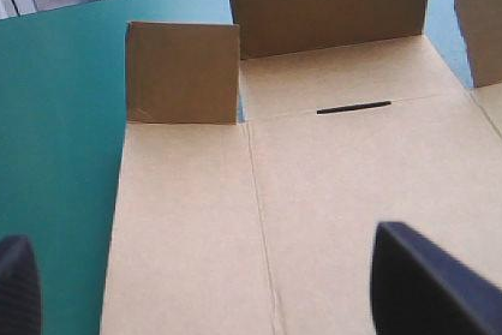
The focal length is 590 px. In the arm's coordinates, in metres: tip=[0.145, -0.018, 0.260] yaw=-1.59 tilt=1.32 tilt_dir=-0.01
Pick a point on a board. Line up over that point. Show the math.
Board: pixel (297, 216)
Where the gripper would land: below the picture
Error right in the picture ≈ 0.057 m
Error up in the picture ≈ 0.200 m
Picture right, in the arm's axes = (cos(yaw), sin(yaw)) = (cos(-1.59), sin(-1.59)) = (-0.019, -1.000)
Picture up, in the arm's axes = (-sin(yaw), cos(yaw)) = (1.000, -0.019)
Move = error right * picture right + error up * picture up = 0.057 * (-0.019, -1.000) + 0.200 * (1.000, -0.019) = (0.199, -0.061) m
Target = tip + move = (0.145, -0.018) + (0.199, -0.061) = (0.344, -0.079) m
Length of the move = sqrt(0.199^2 + (-0.061)^2) = 0.208 m
Lined up to begin with (within 0.02 m)? 0.208 >= 0.02, so no
